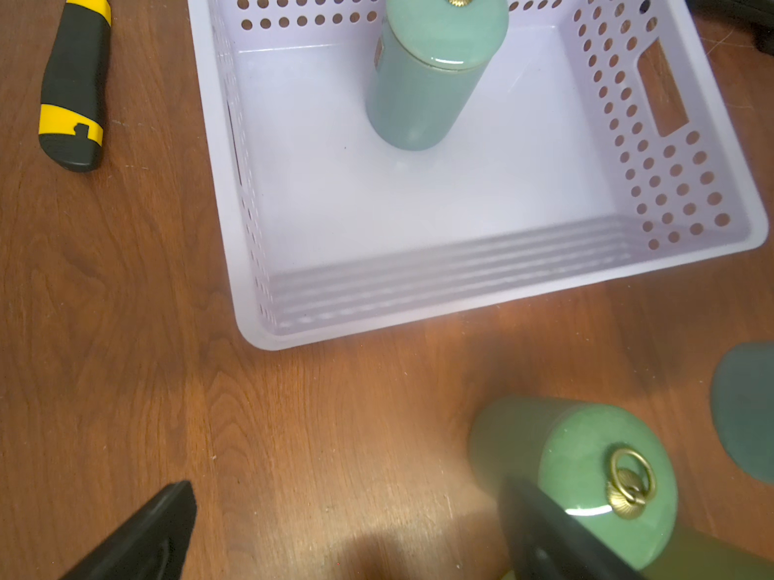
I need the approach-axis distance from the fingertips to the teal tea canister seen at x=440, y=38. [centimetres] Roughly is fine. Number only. 18
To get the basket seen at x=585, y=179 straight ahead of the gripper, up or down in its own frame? up
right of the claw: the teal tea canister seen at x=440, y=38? Yep
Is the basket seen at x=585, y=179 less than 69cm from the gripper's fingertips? Yep
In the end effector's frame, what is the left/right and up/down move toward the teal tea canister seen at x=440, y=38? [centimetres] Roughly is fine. 5 to the right, then 13 up
